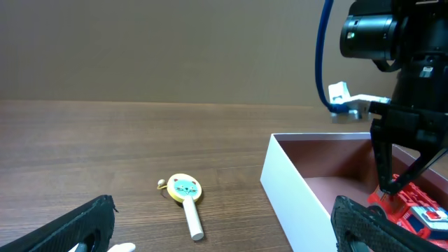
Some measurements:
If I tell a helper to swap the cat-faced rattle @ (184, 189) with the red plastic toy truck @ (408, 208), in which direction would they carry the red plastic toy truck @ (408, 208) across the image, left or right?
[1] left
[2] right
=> [1] left
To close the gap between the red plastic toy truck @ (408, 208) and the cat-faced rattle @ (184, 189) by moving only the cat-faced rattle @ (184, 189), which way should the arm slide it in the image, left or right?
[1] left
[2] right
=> [2] right
